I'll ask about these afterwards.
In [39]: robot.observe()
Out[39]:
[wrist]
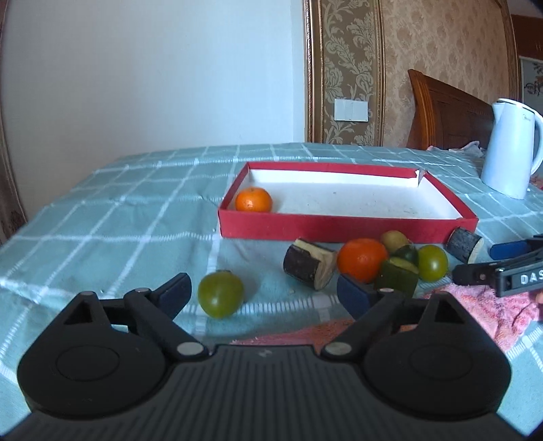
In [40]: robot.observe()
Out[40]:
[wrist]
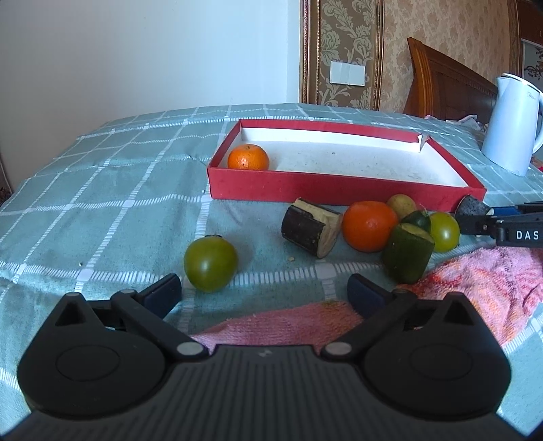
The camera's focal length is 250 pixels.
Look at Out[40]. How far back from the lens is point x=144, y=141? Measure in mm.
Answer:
~405 millimetres
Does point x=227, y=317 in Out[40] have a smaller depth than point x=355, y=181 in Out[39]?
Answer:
Yes
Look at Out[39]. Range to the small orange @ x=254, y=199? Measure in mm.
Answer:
~278 millimetres
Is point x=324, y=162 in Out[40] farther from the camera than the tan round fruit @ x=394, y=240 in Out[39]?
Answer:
Yes
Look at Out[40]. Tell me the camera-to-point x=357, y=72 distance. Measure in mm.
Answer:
~845 millimetres
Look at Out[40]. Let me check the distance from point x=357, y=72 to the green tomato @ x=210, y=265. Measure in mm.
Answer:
~1005 millimetres
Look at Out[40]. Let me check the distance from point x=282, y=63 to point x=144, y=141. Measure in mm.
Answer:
~666 millimetres
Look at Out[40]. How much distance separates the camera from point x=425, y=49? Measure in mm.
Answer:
~870 millimetres
